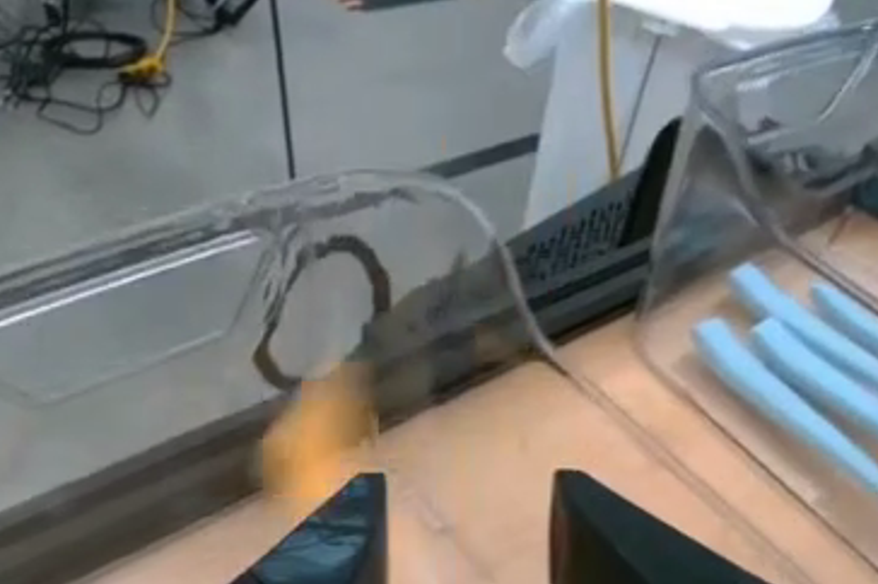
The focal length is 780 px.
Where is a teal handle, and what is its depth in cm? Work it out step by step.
Pixel: (734, 363)
Endpoints: (695, 327), (875, 491)
Size in pixels = sqrt((875 - 695)^2 + (491 - 327)^2) = 244 px
Real size: about 8.8 cm
Distance = focal length * real size / size in pixels = 780 * 8.8 / 244 = 28.1 cm
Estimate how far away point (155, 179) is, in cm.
189.9
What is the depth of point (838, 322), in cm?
32.9
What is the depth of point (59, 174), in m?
1.883
